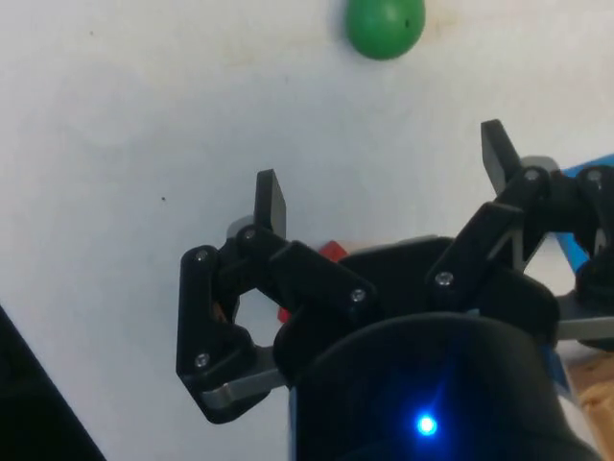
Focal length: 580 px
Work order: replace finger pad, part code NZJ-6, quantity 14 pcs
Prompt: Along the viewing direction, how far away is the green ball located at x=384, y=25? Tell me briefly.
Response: 29.0 centimeters or so.

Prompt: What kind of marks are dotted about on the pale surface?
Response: A few tiny dark specks

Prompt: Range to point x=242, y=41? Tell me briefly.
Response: Around 34.3 centimeters.

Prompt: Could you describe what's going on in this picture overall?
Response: A black two-fingered gripper with a glowing blue light hangs over a whitish surface, its fingers spread apart. A shiny green rounded object sits at the top edge, and something red is partly hidden behind the gripper. Parts of blue and brown objects show on the right.

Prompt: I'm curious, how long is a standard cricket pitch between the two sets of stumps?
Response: A cricket pitch is 22 yards long, or about 20 metres, between the stumps.

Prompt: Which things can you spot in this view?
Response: I can see a black gripper with a blue light, a green rounded object, a partly hidden red object, and parts of blue and brown things on a whitish surface.

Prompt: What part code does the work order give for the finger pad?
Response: NZJ-6

